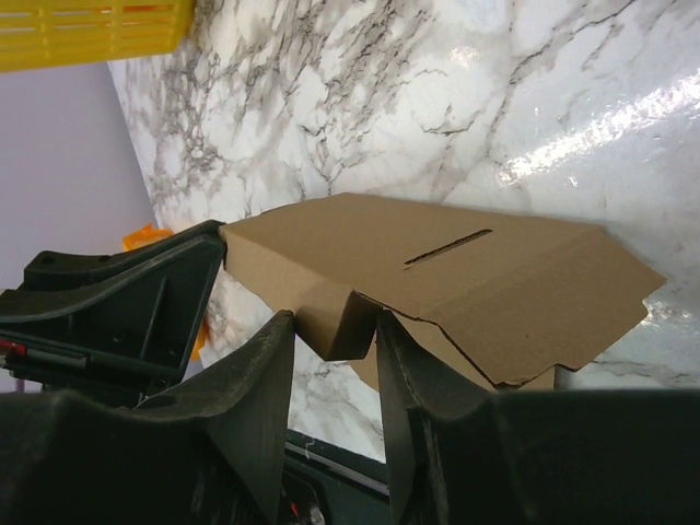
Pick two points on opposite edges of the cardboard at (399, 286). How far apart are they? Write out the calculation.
Actual span ≈ 17.7 cm
Opposite edges: (225, 264), (642, 318)
Span in the image = √((642 - 225)² + (318 - 264)²) = 420 px
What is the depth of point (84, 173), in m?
0.702
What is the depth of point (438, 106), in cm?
19.5
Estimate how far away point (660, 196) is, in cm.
13.4
